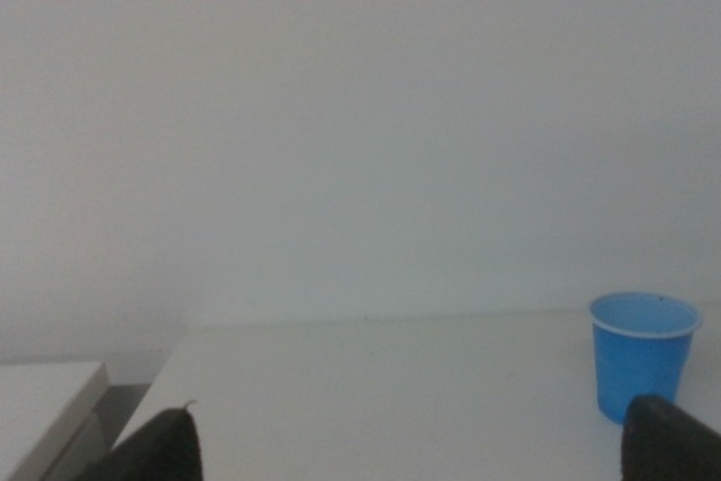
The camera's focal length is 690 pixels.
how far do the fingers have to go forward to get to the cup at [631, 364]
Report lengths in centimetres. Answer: 29.1 centimetres
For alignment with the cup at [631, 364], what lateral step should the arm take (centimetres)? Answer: right: 15.2 centimetres
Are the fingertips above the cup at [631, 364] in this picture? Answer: no
